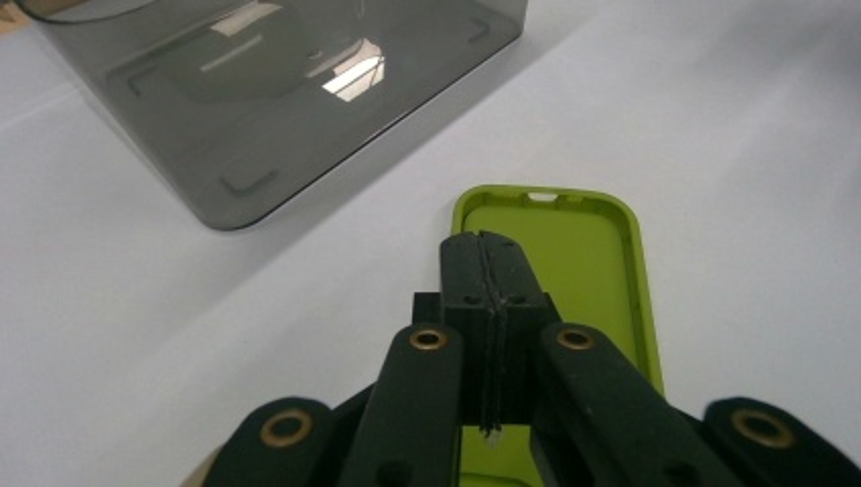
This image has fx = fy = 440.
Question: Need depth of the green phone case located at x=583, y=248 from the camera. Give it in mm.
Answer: 185 mm.

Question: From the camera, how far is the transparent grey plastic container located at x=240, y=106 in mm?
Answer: 158 mm.

